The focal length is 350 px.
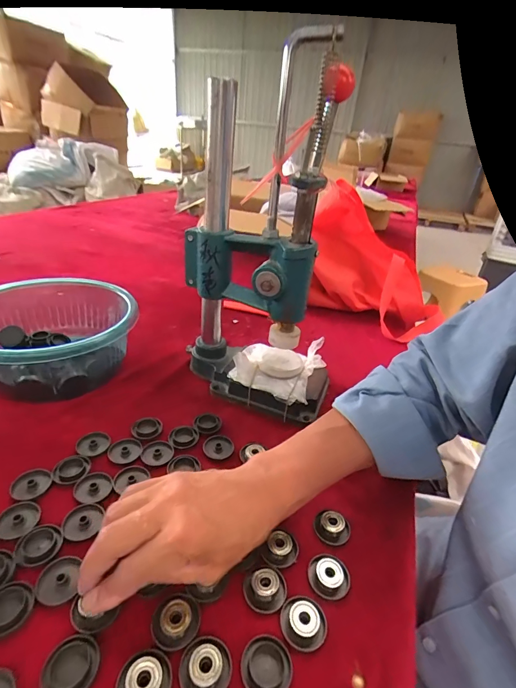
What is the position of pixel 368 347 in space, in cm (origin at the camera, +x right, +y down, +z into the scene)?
(20.5, 0.6, 65.5)

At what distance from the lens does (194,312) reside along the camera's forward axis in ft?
2.211

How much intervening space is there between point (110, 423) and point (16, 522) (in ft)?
0.424

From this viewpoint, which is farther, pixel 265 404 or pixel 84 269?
pixel 84 269

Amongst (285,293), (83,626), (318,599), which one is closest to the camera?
(83,626)

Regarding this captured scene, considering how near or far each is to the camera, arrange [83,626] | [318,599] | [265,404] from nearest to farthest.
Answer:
[83,626] < [318,599] < [265,404]

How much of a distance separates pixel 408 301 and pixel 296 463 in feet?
1.648

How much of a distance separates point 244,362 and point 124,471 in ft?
0.616

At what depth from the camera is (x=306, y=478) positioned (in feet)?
0.969

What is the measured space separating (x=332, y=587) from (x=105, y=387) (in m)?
0.348

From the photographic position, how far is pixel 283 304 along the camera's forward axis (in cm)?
41.9

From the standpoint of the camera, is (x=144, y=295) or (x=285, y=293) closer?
(x=285, y=293)

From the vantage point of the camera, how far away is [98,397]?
44.8 cm

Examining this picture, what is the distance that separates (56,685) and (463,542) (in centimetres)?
34.1

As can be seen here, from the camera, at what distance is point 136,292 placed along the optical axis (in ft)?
2.403

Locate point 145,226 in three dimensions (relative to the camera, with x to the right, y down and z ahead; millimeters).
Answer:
(-390, -410, 1220)

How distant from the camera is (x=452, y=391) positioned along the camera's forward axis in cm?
33.3

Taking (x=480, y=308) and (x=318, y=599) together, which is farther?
(x=480, y=308)

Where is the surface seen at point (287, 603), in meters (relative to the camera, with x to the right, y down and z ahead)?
(0.022, 0.196, 0.265)

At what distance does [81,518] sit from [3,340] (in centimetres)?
30.7

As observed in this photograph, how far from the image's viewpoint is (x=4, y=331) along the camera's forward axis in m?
0.479

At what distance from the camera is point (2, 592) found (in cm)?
25.4

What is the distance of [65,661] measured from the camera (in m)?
0.225
